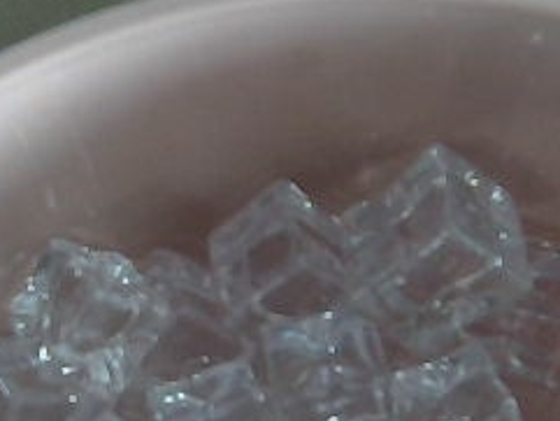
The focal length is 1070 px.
Range to the ice at x=282, y=252, in inches?
7.1 in
Determine the physical width of the ice at x=282, y=252. In inches, please.
0.9 in
